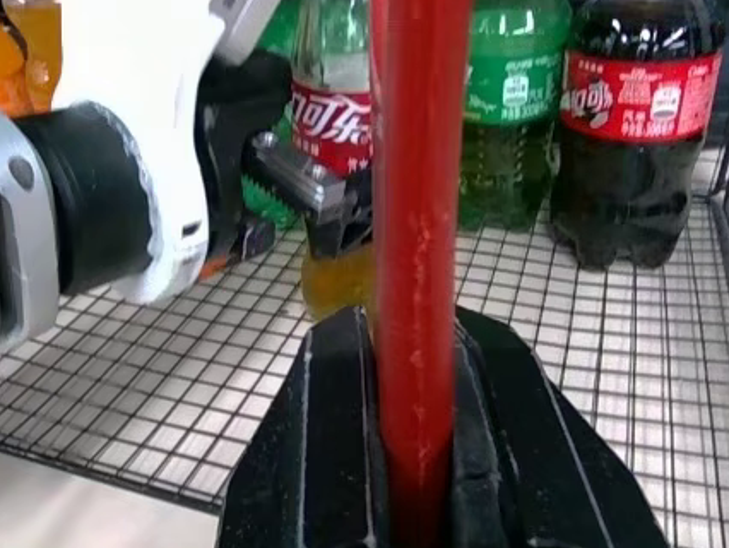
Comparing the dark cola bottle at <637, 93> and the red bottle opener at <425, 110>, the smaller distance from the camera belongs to the red bottle opener.
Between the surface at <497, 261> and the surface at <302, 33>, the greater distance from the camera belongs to the surface at <497, 261>.
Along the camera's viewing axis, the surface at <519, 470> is 6.3 cm out.
